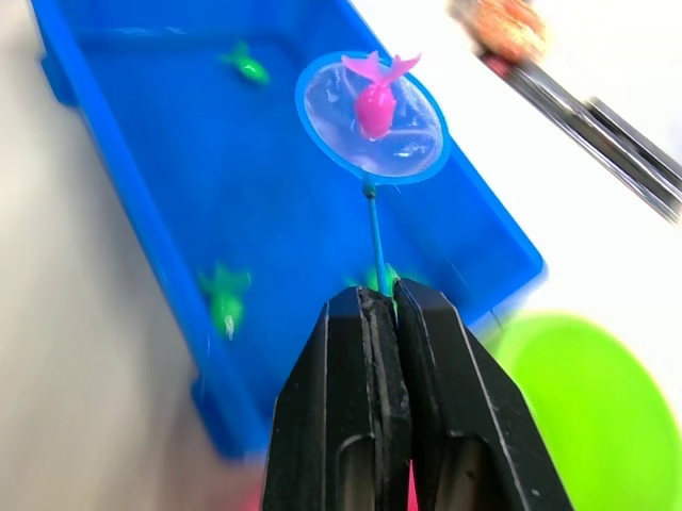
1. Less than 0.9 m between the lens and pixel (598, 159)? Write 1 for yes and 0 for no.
1
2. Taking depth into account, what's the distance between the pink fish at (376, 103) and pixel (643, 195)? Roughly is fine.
0.50 m.
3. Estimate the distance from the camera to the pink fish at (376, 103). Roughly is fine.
0.18 m.
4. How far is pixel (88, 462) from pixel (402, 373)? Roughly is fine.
0.16 m.
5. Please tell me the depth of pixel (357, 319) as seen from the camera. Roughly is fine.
0.07 m.
